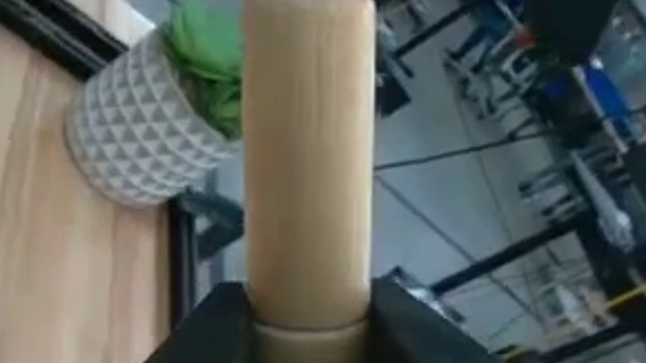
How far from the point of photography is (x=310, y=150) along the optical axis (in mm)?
90

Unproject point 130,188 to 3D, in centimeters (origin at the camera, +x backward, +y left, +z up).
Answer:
(-62.7, 17.3, -0.6)

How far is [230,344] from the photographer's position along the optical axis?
0.265 feet

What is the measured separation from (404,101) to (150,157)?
13.895 ft

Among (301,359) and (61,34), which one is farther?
(61,34)

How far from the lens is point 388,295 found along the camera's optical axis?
0.329 ft

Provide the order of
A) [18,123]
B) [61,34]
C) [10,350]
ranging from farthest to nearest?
1. [61,34]
2. [18,123]
3. [10,350]

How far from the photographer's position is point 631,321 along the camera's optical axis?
8.715 ft

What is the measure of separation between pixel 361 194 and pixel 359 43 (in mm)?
19

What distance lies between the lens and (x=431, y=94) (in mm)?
5904

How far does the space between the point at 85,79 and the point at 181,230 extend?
17.7 cm

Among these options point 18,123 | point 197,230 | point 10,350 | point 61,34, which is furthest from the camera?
point 197,230

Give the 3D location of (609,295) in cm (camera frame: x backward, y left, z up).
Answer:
(-259.5, -96.7, -39.1)

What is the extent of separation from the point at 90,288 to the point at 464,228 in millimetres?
4492

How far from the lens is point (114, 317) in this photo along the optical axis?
1.859 ft

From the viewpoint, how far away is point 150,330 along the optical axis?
1.947 feet

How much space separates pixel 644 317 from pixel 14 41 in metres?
2.50

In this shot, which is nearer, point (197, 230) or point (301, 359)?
point (301, 359)

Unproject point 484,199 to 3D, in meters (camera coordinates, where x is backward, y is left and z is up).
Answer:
(-5.694, -1.206, -0.139)

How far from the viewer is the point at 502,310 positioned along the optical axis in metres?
4.30

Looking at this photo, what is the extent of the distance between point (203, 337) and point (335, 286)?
20mm

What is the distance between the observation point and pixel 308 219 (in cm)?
9.2
